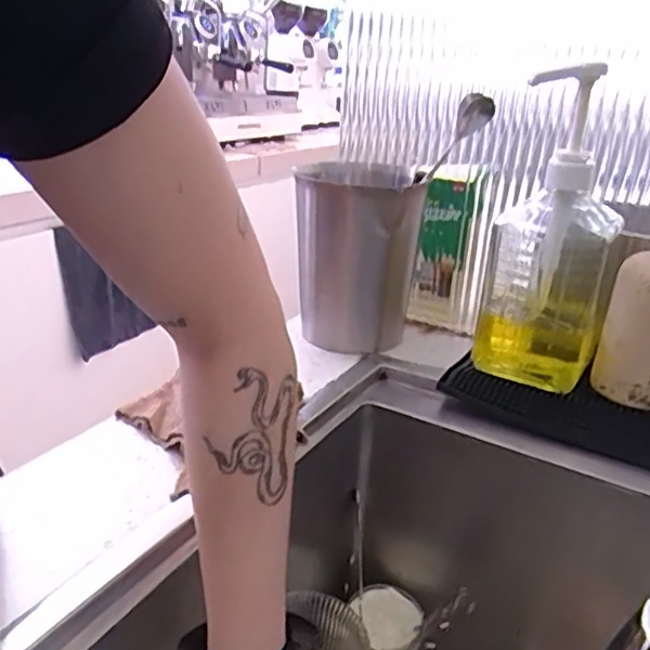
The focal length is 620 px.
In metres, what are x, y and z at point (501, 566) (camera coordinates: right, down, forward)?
(0.176, 0.241, 0.621)

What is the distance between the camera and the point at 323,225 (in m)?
0.61

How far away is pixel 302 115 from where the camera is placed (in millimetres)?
2448

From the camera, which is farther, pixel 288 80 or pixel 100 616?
pixel 288 80

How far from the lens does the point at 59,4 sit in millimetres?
226

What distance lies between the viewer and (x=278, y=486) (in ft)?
1.15

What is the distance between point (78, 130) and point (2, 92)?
0.03 metres

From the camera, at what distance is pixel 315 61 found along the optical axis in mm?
2663

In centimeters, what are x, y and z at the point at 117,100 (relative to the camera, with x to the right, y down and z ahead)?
(-7.9, -8.6, 23.7)

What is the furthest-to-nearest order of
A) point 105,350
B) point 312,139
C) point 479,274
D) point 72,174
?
point 312,139
point 105,350
point 479,274
point 72,174

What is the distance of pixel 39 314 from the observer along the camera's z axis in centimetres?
144.8

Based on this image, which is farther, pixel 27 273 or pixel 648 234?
pixel 27 273

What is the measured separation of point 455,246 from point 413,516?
308mm

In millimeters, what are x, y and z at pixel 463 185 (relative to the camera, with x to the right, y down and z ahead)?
(150, -151, 676)

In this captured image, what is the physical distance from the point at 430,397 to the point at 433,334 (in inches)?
5.26

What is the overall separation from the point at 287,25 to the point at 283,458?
2633mm

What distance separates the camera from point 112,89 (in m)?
0.24

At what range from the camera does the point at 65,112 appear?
0.807 ft

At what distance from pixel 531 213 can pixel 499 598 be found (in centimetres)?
38.6

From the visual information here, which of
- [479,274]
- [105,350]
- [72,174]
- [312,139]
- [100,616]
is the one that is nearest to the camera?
[72,174]

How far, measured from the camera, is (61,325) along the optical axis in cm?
146.5

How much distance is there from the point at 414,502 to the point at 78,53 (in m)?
0.54

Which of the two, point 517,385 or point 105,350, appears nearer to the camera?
point 517,385
